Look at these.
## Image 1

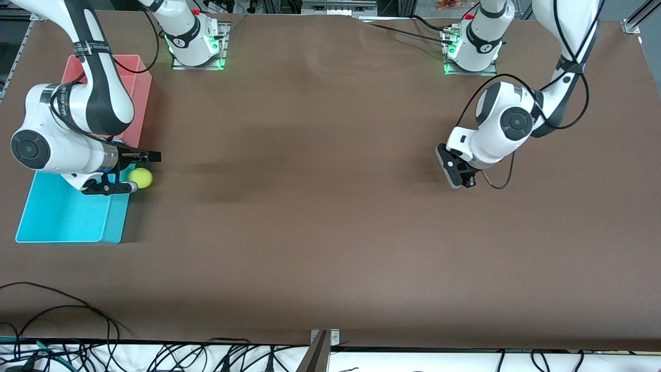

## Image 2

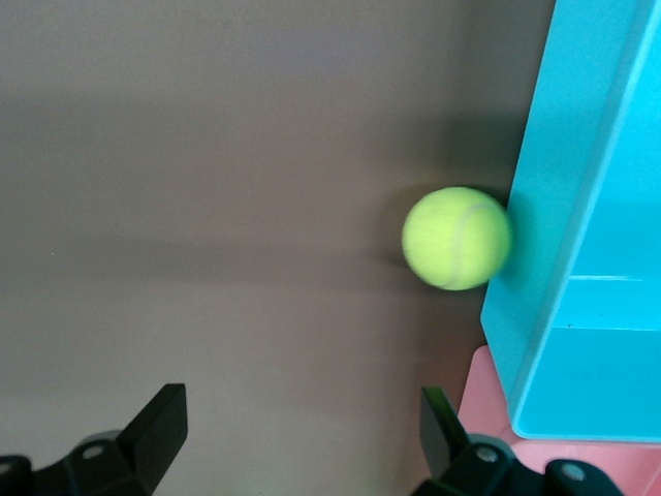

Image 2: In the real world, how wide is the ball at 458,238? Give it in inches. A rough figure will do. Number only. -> 3
